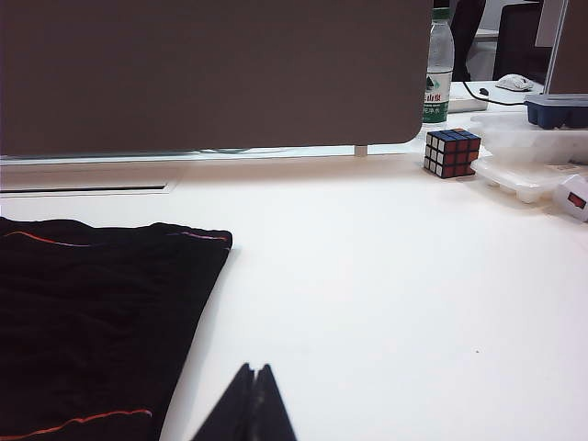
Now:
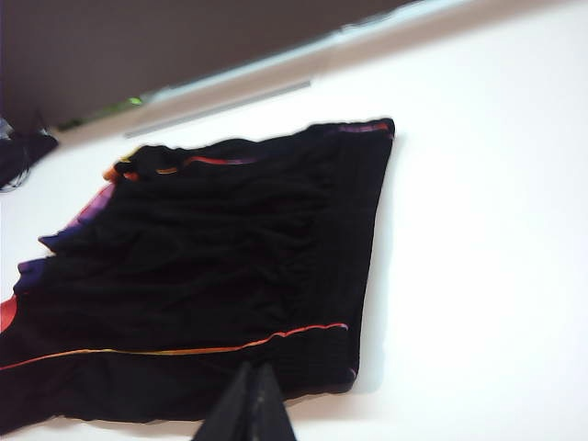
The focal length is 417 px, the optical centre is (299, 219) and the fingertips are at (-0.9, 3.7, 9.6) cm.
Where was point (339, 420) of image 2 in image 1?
out of view
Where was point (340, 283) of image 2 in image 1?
[153, 373]
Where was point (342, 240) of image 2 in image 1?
[163, 333]
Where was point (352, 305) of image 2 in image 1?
[160, 394]
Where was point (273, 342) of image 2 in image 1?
[66, 429]
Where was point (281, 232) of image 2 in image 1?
[102, 320]
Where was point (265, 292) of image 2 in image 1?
[69, 378]
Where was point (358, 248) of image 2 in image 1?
[177, 343]
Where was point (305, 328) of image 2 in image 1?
[107, 414]
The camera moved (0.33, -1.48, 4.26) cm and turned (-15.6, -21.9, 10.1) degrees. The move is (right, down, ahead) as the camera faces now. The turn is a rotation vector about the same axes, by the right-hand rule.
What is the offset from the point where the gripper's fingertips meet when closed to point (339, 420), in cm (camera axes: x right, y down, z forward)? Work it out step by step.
Same point in image 1: out of view, so can't triangulate
Estimated depth: about 23.0 cm
Right of the camera = (x - centre x) * depth / focal length = (339 - 299) * 23.0 / 417 = 2.2 cm
Down from the camera = (y - centre y) * depth / focal length = (420 - 219) * 23.0 / 417 = 11.1 cm
Offset = (right, down, depth) - fingertips = (2.2, 11.1, 23.0) - (-0.9, 3.7, 9.6) = (3.1, 7.4, 13.4) cm
Between the fingers? no
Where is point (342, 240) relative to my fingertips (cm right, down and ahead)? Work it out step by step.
Same point in image 1: (163, 333)
Lens distortion: small
Corrected for the turn = (163, 333) rotated by (15.6, 21.9, -10.1) degrees = (340, 220)
Shift in y = 220 - 240 = -20 px
Pixels from centre = 220 - 219 = 1 px
Depth = (focal length * move down - pixels from centre * move ahead) / shift = (417 * (-1.48) - 1 * 4.26) / (-20) = (-617.16 - 4.26) / (-20) = -621.42 / (-20) = 31.1 cm
Right of the camera = (x - centre x) * depth / focal length = (342 - 299) * 31.1 / 417 = 3.2 cm
Down from the camera = (y - centre y) * depth / focal length = (240 - 219) * 31.1 / 417 = 1.6 cm
Offset = (right, down, depth) - fingertips = (3.2, 1.6, 31.1) - (-0.9, 3.7, 9.6) = (4.1, -2.1, 21.5) cm
Between the fingers? no
